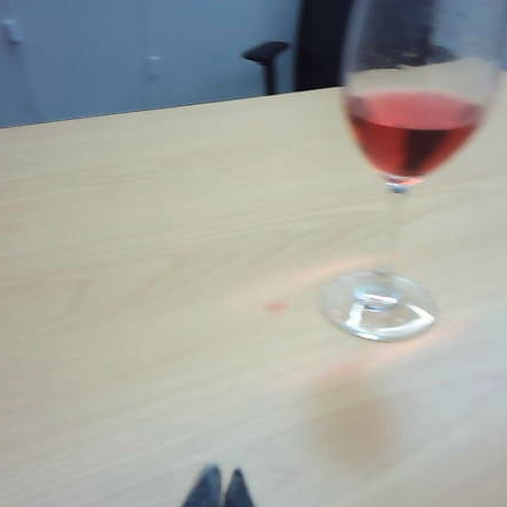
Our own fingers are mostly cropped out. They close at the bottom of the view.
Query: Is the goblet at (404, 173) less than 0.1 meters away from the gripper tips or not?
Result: no
